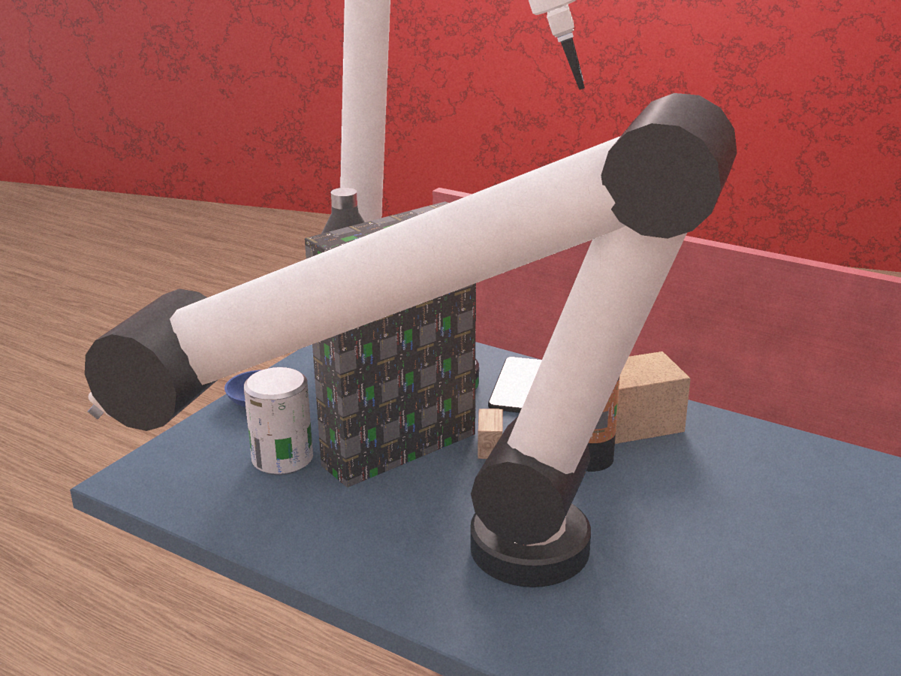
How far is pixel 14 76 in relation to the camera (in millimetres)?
4920

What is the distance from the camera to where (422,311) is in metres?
1.213

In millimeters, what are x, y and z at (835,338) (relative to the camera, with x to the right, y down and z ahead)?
(549, 1, 1516)

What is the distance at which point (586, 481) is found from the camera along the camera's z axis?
4.092 ft

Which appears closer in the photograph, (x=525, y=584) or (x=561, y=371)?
(x=561, y=371)

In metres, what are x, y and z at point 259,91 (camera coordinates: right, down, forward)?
(-0.824, -1.064, 4.582)

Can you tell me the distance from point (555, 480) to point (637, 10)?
3.304 meters

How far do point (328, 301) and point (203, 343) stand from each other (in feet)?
0.396

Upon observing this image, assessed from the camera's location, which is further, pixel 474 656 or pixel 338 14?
pixel 338 14

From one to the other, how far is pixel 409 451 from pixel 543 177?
1.606 ft

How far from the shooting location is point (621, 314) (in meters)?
0.940

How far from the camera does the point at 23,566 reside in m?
2.547

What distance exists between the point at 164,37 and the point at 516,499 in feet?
13.339

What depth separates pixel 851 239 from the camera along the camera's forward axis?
411.1 centimetres

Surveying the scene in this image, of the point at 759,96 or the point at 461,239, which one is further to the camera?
the point at 759,96

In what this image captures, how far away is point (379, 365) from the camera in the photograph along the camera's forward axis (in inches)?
47.34

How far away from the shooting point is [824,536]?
3.775ft
